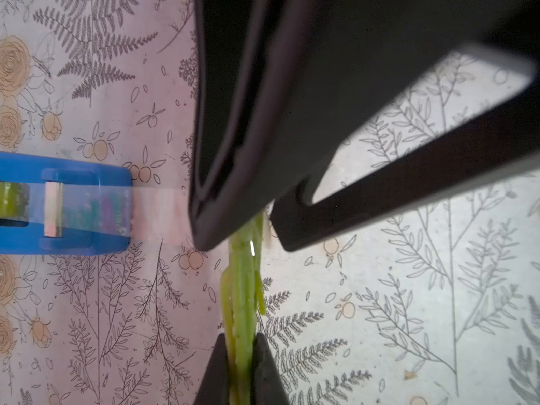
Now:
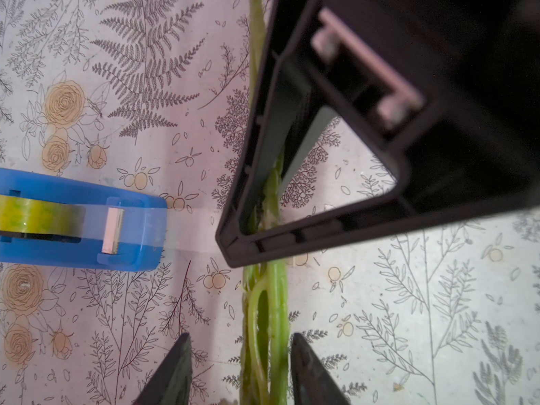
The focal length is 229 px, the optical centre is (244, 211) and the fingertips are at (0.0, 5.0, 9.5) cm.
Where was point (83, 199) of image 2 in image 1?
[16, 173]
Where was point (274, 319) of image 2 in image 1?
[238, 318]
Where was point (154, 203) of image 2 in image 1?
[109, 174]
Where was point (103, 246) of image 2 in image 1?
[45, 228]
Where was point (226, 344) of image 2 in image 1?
[208, 329]
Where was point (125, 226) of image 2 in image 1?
[67, 203]
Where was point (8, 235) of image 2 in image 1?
out of view
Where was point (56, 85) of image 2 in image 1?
out of view
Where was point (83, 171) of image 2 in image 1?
[38, 144]
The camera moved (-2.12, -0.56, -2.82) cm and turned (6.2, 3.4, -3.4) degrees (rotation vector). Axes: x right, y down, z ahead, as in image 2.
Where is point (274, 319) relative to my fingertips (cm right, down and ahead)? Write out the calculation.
In image 1: (238, 318)
Lens distortion: small
With the camera's turn undone = (238, 318) rotated by (-6.2, -3.4, 3.4) degrees = (216, 349)
Parallax in x = 216 - 274 = -58 px
Pixels from centre = 216 - 244 = -28 px
Depth = (focal length · move right - pixels from centre · move ahead) / parallax = (229 · (-2.12) - (-28) · (-2.82)) / (-58) = (-485.48 - 78.96) / (-58) = -564.44 / (-58) = 9.7 cm
Right of the camera ≈ 1.3 cm
Down from the camera ≈ 4.3 cm
Offset = (right, down, depth) - fingertips = (1.3, 4.3, 9.7) - (0.0, 5.0, 9.5) = (1.3, -0.7, 0.2) cm
Between the fingers? maybe
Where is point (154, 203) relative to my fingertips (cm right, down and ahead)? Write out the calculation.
In image 1: (109, 174)
Lens distortion: small
With the camera's turn undone = (109, 174) rotated by (-6.2, -3.4, 3.4) degrees = (94, 190)
Parallax in x = 94 - 154 = -60 px
Pixels from centre = 94 - 244 = -150 px
Depth = (focal length · move right - pixels from centre · move ahead) / parallax = (229 · (-2.12) - (-150) · (-2.82)) / (-60) = (-485.48 - 423) / (-60) = -908.48 / (-60) = 15.1 cm
Right of the camera = (x - centre x) · depth / focal length = (154 - 244) · 15.1 / 229 = -5.9 cm
Down from the camera = (y - centre y) · depth / focal length = (203 - 211) · 15.1 / 229 = -0.5 cm
Offset = (right, down, depth) - fingertips = (-5.9, -0.5, 15.1) - (0.0, 5.0, 9.5) = (-5.9, -5.5, 5.6) cm
Between the fingers? no
